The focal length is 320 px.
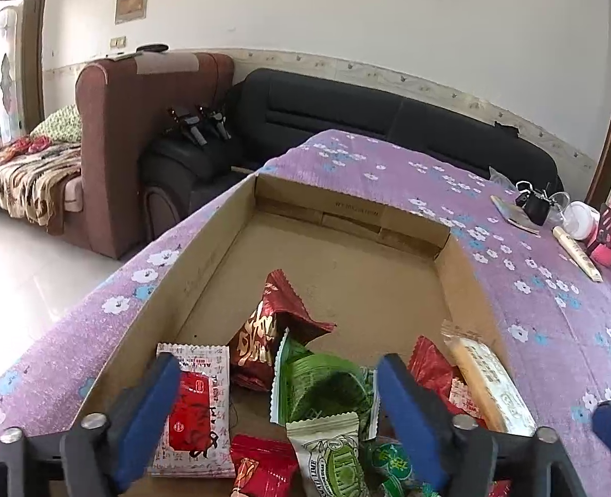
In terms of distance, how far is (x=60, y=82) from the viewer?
1.904 m

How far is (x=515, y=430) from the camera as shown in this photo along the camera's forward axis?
0.338ft

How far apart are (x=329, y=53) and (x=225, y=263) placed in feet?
5.683

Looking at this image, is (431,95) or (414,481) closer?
(414,481)

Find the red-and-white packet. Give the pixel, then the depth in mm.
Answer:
[196, 410], 124 mm

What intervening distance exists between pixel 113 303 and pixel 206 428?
0.371ft

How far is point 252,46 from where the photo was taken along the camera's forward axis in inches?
63.18

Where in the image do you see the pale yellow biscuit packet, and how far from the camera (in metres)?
(489, 384), 0.130 metres

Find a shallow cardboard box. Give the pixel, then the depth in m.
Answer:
[190, 277], 0.188 m

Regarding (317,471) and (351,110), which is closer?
(317,471)

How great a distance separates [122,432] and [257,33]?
79.43 inches

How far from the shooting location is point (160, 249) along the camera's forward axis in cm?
24.1

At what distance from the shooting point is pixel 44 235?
4.344 feet

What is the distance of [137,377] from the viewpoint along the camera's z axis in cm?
13.0

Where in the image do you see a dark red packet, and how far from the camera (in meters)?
(272, 322), 0.148 meters

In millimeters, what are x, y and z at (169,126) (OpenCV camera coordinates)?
(-596, -560, 1249)

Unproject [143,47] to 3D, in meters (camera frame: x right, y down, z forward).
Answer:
(-0.692, -0.919, 1.062)

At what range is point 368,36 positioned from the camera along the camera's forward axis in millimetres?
1441

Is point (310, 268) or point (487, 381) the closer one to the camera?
point (487, 381)

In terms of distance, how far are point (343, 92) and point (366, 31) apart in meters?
0.435

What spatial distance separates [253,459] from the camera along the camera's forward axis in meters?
0.109
